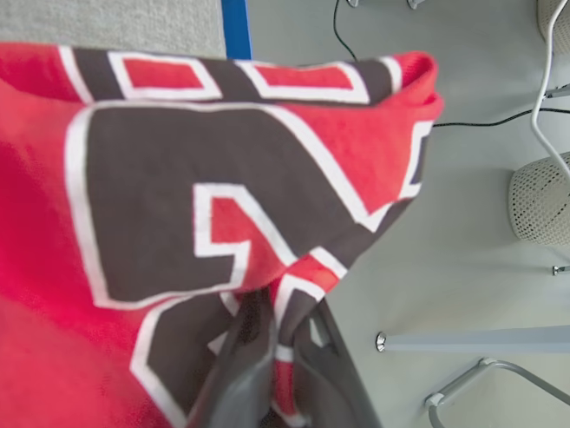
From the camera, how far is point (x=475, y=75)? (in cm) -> approximately 133.0 centimetres
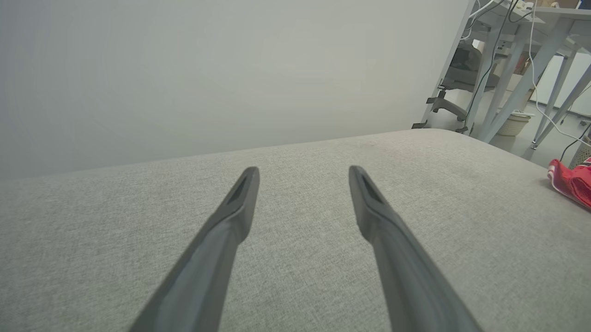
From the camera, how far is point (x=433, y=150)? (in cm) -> approximately 37.5 centimetres
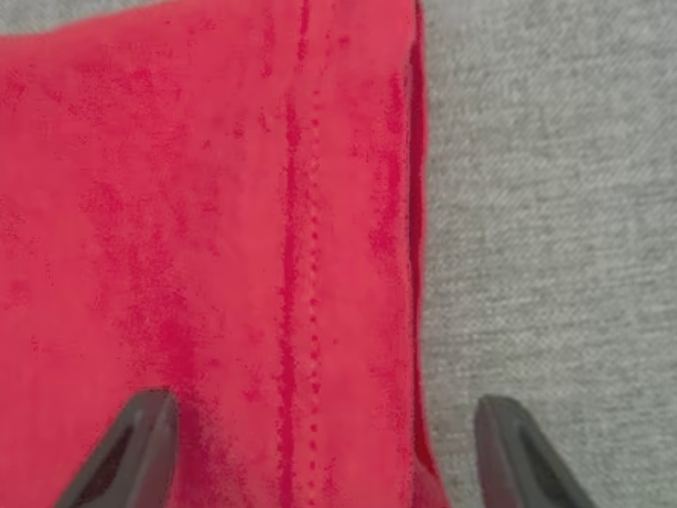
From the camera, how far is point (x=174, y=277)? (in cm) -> approximately 11.6 centimetres
